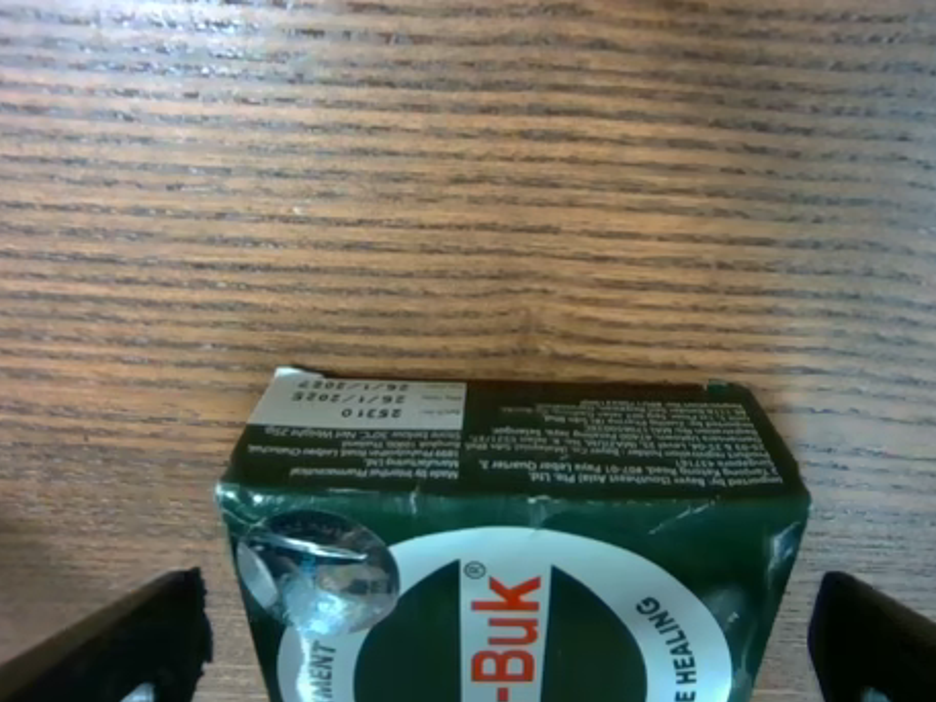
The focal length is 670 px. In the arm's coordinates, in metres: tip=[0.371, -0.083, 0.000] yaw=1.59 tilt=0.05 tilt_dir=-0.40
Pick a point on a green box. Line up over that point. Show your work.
Green box: pixel (513, 510)
Going straight down, the gripper lands at: (508, 605)
Gap right in the picture ≈ 0.001 m
Gap up in the picture ≈ 0.029 m
Picture right, in the arm's axes = (cos(yaw), sin(yaw)) = (cos(1.59), sin(1.59)) = (-0.019, 1.000)
Picture up, in the arm's axes = (-sin(yaw), cos(yaw)) = (-1.000, -0.019)
Move = gap right · picture right + gap up · picture up = 0.001 · (-0.019, 1.000) + 0.029 · (-1.000, -0.019) = (-0.029, 0.000) m
New position = tip + move = (0.371, -0.083) + (-0.029, 0.000) = (0.342, -0.083) m
Length of the move = √((-0.029)² + 0.000²) = 0.029 m
Lined up to begin with (within 0.02 m)? 0.029 ≥ 0.02, so no
